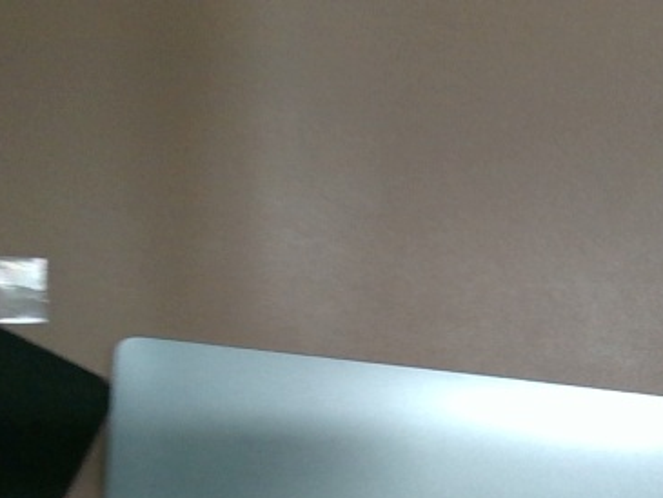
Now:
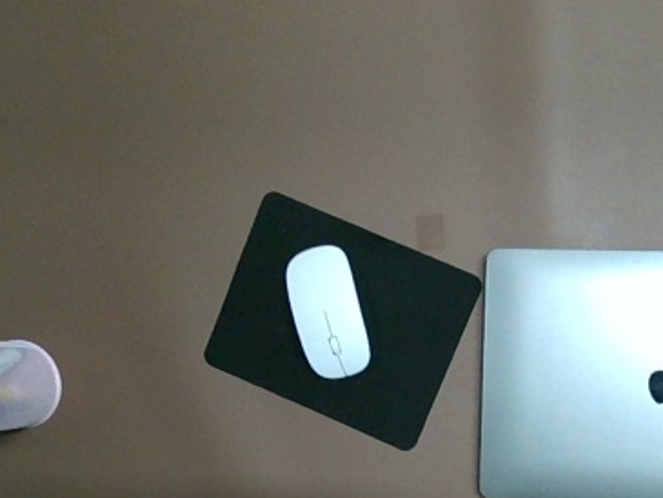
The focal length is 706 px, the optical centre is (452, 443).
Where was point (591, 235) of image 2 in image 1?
[314, 327]
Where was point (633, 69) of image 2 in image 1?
[401, 54]
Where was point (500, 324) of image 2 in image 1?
[140, 470]
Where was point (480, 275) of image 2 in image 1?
[108, 379]
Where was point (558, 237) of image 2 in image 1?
[256, 324]
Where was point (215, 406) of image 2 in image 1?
out of view
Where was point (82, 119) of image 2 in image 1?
out of view
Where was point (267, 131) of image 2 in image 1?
out of view
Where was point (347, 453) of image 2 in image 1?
out of view
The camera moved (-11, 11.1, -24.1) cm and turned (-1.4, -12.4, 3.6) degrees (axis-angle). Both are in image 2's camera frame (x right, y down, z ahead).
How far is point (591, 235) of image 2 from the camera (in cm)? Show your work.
Match in image 1: (314, 327)
Lens distortion: small
Corrected for the turn = (314, 327) rotated by (1.4, 12.4, -3.6) degrees = (461, 316)
Shift in x = 461 - 591 = -130 px
Pixels from centre = 461 - 452 = 9 px
Depth = (focal length * move right - pixels from centre * move ahead) / shift = (706 * (-11) - 9 * (-24.1)) / (-130) = (-7766 - (-216.9)) / (-130) = -7549.1 / (-130) = 58.1 cm
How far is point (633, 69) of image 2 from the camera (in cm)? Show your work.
Match in image 1: (401, 54)
Lens distortion: small
Corrected for the turn = (401, 54) rotated by (1.4, 12.4, -3.6) degrees = (529, 29)
Shift in x = 529 - 633 = -104 px
Pixels from centre = 529 - 452 = 77 px
Depth = (focal length * move right - pixels from centre * move ahead) / shift = (706 * (-11) - 77 * (-24.1)) / (-104) = (-7766 - (-1855.7)) / (-104) = -5910.3 / (-104) = 56.8 cm
